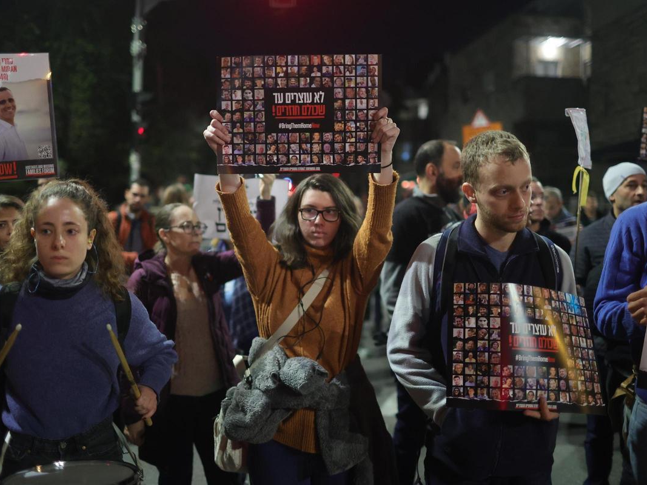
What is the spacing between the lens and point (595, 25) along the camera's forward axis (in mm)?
8493

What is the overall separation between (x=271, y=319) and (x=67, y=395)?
1.01 metres

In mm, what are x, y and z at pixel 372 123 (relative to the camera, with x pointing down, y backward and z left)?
(-519, -3043, -215)

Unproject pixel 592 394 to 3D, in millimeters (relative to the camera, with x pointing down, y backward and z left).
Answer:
(583, -2689, -1033)

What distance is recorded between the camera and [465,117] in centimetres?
2974

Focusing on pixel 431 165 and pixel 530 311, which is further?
pixel 431 165

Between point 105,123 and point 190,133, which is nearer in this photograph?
point 105,123

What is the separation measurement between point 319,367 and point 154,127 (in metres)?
23.5

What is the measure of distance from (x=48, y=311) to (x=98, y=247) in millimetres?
393

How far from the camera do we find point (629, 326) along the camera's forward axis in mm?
3051

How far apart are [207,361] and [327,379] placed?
1.32 meters

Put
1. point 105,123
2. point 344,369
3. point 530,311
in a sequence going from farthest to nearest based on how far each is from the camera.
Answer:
point 105,123, point 344,369, point 530,311

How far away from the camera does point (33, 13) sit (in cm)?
632

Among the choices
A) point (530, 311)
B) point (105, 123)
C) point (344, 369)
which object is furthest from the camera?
point (105, 123)

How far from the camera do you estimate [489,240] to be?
299 centimetres

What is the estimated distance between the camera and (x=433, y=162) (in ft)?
18.3

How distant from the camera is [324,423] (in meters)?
3.15

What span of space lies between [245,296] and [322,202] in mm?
2033

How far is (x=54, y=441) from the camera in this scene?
2701 mm

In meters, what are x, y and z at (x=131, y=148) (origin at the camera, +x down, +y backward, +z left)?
(-2.46, -18.00, 5.02)

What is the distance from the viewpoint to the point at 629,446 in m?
3.25

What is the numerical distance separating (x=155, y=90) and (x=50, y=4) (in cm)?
1910

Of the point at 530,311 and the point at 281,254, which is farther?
the point at 281,254
